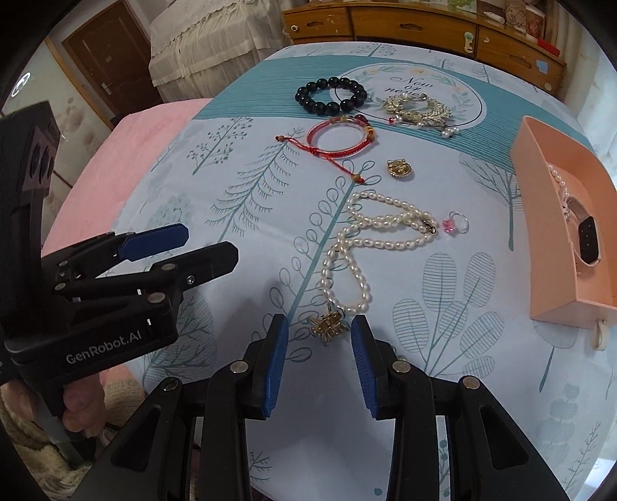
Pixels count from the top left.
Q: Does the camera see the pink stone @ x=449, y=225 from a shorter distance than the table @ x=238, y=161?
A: Yes
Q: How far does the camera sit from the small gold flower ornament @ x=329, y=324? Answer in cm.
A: About 13.7 cm
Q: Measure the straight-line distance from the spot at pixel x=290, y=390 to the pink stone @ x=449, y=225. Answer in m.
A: About 0.150 m
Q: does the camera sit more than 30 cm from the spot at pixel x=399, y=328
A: No
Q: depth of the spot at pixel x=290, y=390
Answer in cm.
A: About 13.1 cm
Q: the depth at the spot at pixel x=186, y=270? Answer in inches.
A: About 4.1 in
